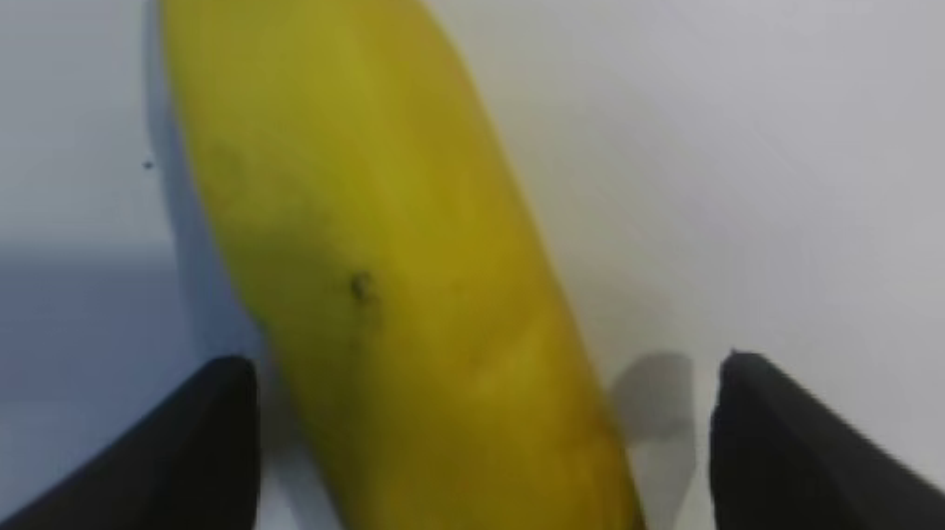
(1) Is the gripper to the left of the banana in the image?
a. No b. Yes
Solution: a. No
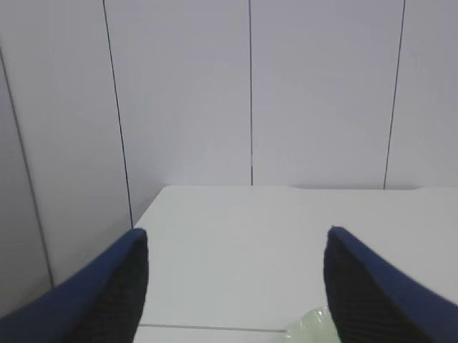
(2) Is the gripper to the left of the translucent pale green ruffled plate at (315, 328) in the image?
a. Yes b. No
Solution: a. Yes
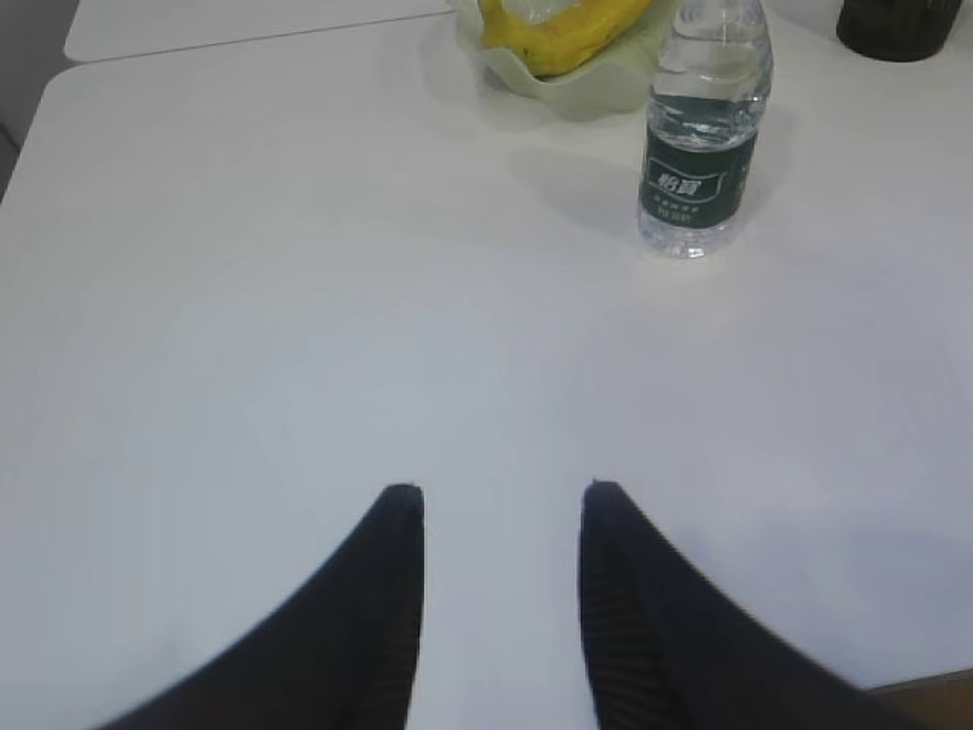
(3) Is the gripper to the left of the bottle at (710, 87) in the image?
a. No b. Yes
Solution: b. Yes
